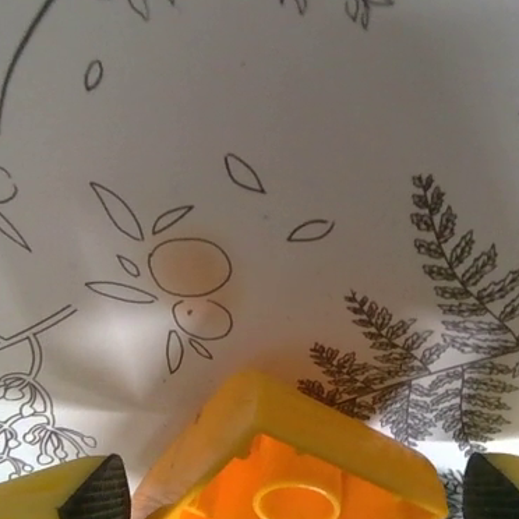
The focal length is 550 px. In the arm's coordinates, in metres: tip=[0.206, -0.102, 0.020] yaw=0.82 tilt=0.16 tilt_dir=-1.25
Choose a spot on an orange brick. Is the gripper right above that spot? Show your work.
Orange brick: pixel (281, 505)
Spot straight below the gripper: (295, 480)
Gap right in the picture ≈ -0.002 m
Gap up in the picture ≈ 0.008 m, after correcting for the viewing angle (in raw pixels, the point is below the landing spot)
Picture right, in the arm's axes = (cos(yaw), sin(yaw)) = (cos(0.82), sin(0.82)) = (0.682, 0.731)
Picture up, in the arm's axes = (-sin(yaw), cos(yaw)) = (-0.731, 0.682)
Move = gap right * picture right + gap up * picture up = -0.002 * (0.682, 0.731) + 0.008 * (-0.731, 0.682) = (-0.007, 0.004) m
Target = tip + move = (0.206, -0.102) + (-0.007, 0.004) = (0.199, -0.098) m
Distance to move = sqrt((-0.007)^2 + 0.004^2) = 0.008 m
Lined up (within 0.02 m)? 0.008 < 0.02, so yes
